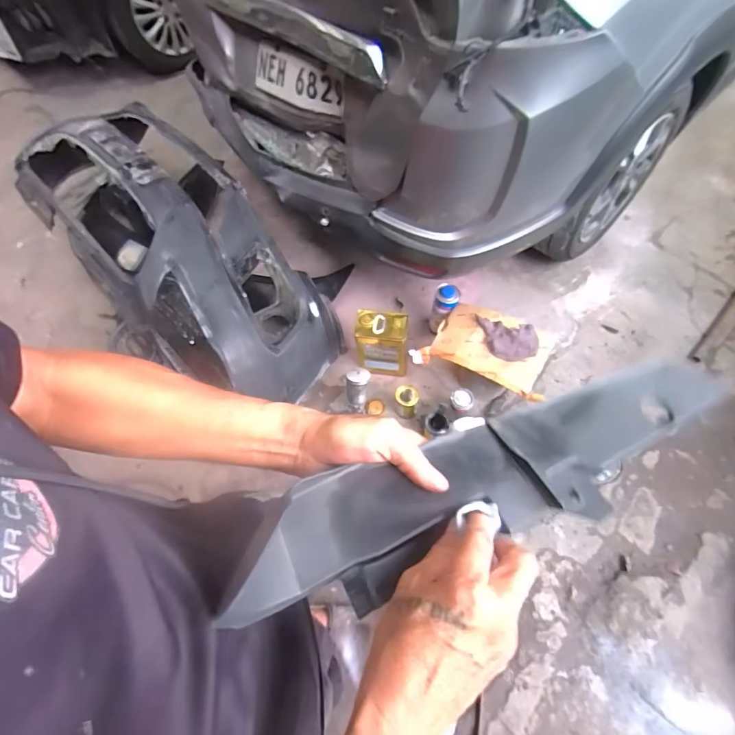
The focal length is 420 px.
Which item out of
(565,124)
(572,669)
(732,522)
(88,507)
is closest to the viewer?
(88,507)

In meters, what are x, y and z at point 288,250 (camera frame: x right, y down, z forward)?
(-0.325, -0.480, 1.712)

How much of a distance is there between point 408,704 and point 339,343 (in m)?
1.25

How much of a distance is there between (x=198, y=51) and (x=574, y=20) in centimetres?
124.6

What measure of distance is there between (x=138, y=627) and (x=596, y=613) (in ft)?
4.03

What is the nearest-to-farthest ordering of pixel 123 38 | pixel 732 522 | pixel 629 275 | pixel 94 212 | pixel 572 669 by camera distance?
pixel 572 669 → pixel 732 522 → pixel 629 275 → pixel 94 212 → pixel 123 38

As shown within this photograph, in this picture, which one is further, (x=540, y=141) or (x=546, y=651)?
(x=546, y=651)

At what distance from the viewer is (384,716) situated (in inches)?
9.50

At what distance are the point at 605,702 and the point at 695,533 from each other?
518 millimetres

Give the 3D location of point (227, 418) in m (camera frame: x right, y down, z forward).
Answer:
(-0.119, 0.043, 0.355)

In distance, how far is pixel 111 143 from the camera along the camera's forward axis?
51.50 inches

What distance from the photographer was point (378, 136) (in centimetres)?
108.2

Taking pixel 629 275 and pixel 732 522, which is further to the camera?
pixel 629 275

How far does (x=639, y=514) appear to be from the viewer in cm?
121.4

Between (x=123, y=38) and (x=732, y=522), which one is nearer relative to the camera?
(x=732, y=522)

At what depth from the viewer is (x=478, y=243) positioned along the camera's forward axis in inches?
43.68

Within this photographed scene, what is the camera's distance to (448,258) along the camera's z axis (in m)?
1.11

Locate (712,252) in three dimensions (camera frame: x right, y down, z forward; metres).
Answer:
(1.308, -0.436, 1.583)

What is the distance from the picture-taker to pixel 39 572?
18.4 centimetres

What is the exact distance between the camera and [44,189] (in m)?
1.36

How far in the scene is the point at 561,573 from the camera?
1.15 meters

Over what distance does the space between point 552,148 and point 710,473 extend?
1062 mm

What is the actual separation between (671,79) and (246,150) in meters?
1.15
